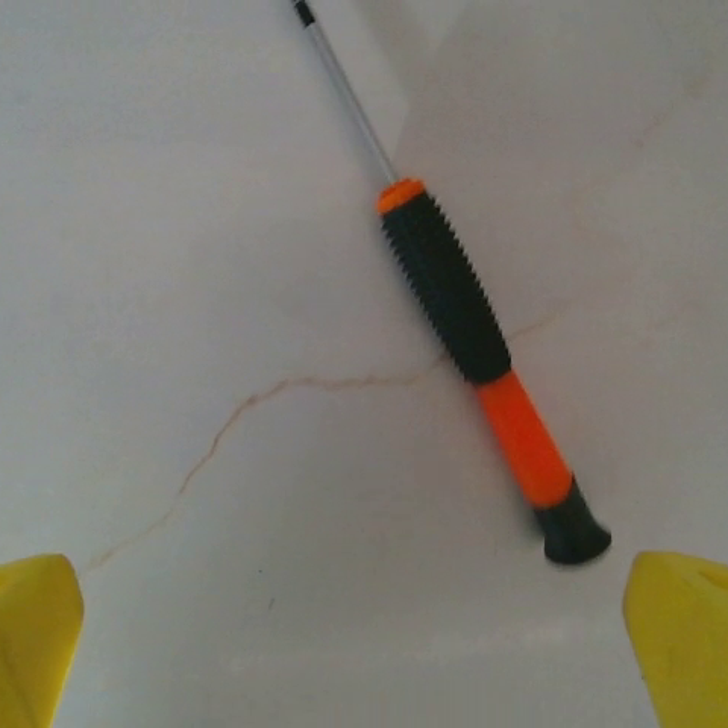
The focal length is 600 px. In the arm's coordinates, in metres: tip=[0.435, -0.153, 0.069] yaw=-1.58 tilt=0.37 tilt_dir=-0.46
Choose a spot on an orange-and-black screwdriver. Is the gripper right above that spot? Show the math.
Orange-and-black screwdriver: pixel (423, 241)
Going straight down, the gripper lands at: (319, 492)
Offset right in the image ≈ 0.021 m
Offset up in the image ≈ 0.056 m
Image right, in the arm's axes = (cos(yaw), sin(yaw)) = (cos(-1.58), sin(-1.58)) = (-0.009, -1.000)
Image up, in the arm's axes = (-sin(yaw), cos(yaw)) = (1.000, -0.009)
Move = offset right · image right + offset up · image up = 0.021 · (-0.009, -1.000) + 0.056 · (1.000, -0.009) = (0.056, -0.022) m
Goal = tip + move = (0.435, -0.153) + (0.056, -0.022) = (0.491, -0.175) m
Length of the move = √(0.056² + (-0.022)²) = 0.060 m
Lined up (within 0.02 m)? 0.060 ≥ 0.02, so no
